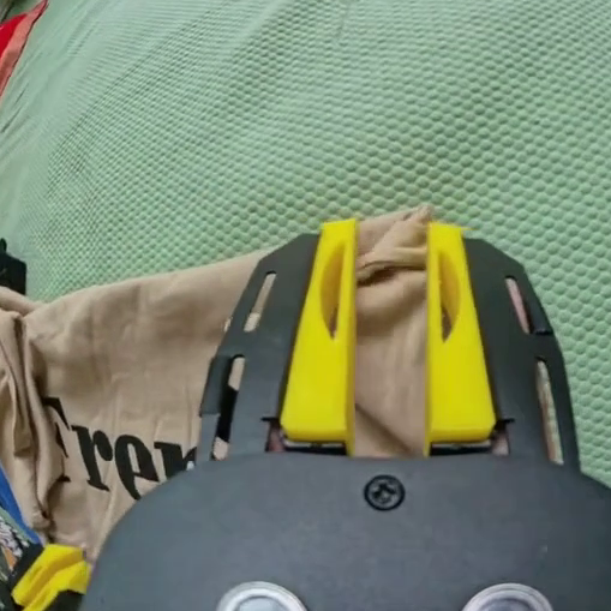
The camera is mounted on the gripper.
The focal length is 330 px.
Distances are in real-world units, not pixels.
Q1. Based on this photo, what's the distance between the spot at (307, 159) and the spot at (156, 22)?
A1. 28.5 centimetres.

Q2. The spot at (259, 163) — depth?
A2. 20.6 centimetres.

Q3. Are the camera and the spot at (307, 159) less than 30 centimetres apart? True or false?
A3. True.

